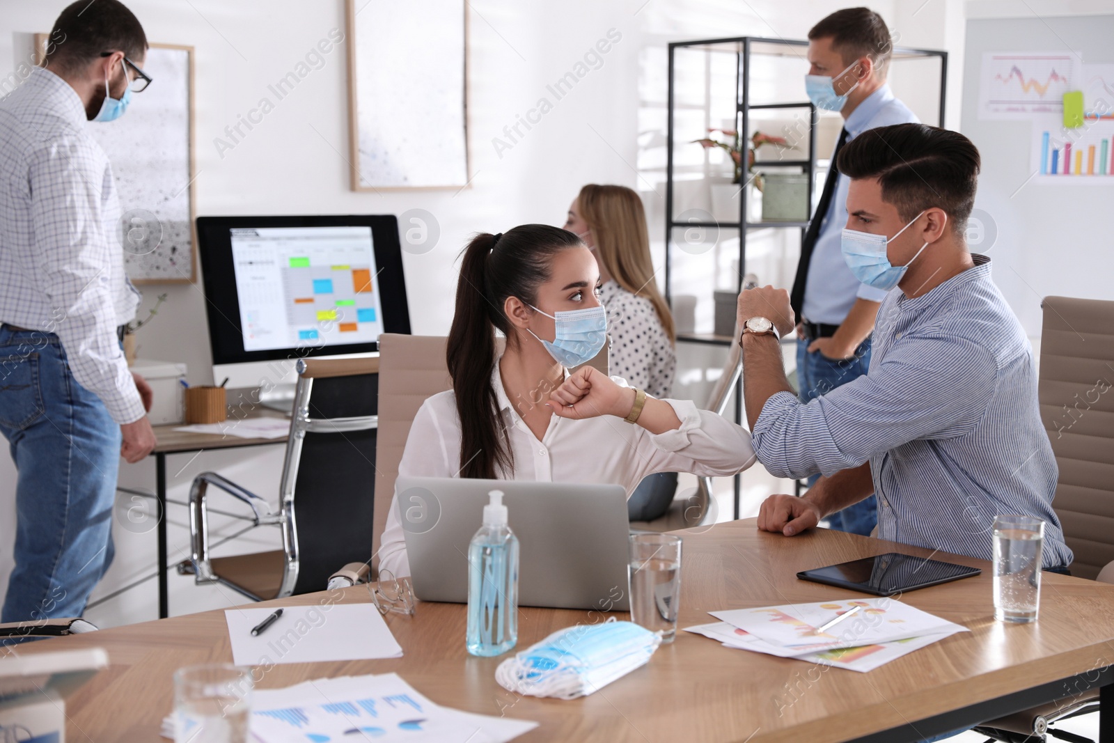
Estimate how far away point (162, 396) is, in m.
3.113
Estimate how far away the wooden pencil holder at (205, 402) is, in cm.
311.1
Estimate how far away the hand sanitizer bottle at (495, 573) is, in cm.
125.6
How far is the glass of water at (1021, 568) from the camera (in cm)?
140.6
